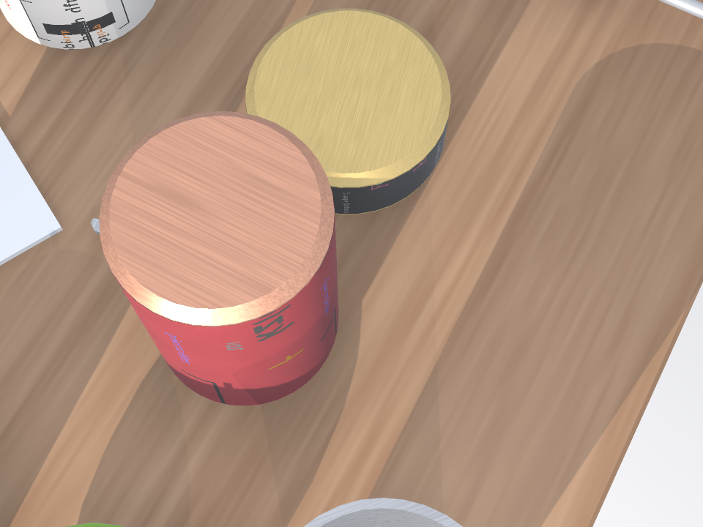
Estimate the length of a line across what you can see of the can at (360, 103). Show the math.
True size ≈ 8.7 cm
Edges: (290, 23), (426, 178)
Size in pixels = √((426 − 290)² + (178 − 23)²) = 206 px
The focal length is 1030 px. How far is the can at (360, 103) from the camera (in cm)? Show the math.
Distance = focal length × true size / size in pixels = 1030 × 8.7 / 206 = 43.5 cm
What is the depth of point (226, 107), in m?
0.460
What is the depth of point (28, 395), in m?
0.412
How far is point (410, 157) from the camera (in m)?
0.413
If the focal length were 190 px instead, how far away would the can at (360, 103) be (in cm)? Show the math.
Distance = focal length × true size / size in pixels = 190 × 8.7 / 206 = 8.0 cm
